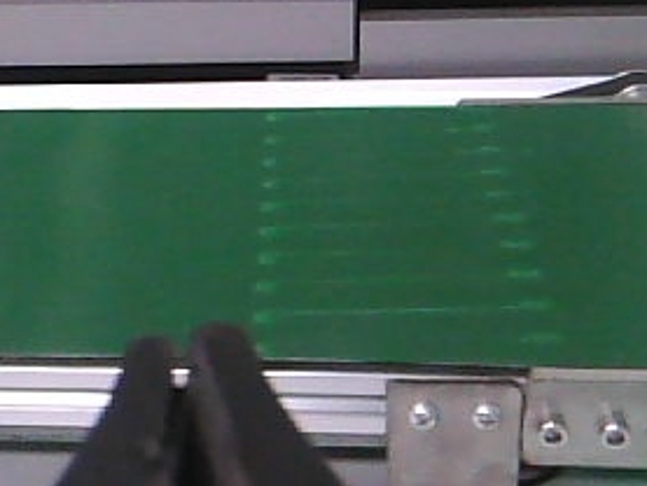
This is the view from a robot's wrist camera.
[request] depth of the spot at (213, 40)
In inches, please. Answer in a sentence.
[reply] From the look of it, the spot at (213, 40) is 24.3 inches from the camera.
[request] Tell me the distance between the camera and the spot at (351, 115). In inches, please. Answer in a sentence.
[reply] The spot at (351, 115) is at a depth of 16.9 inches.
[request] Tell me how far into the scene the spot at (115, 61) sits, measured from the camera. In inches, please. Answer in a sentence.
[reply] The depth of the spot at (115, 61) is 24.6 inches.
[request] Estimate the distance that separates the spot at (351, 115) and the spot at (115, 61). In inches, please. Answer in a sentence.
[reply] From the spot at (351, 115) to the spot at (115, 61) it is 9.5 inches.
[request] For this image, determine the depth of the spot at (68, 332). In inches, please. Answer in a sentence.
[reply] From where the picture was taken, the spot at (68, 332) is about 12.7 inches away.
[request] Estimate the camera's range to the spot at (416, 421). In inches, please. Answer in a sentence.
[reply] The range from the camera to the spot at (416, 421) is 12.3 inches.
